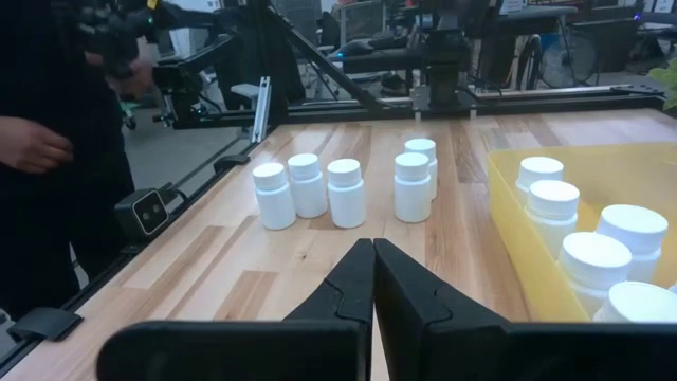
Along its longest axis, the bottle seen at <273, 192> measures 7.6 cm.
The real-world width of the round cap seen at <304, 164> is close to 3.5 cm.
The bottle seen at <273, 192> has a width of 3.8 cm.
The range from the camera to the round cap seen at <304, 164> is 38.7 cm.
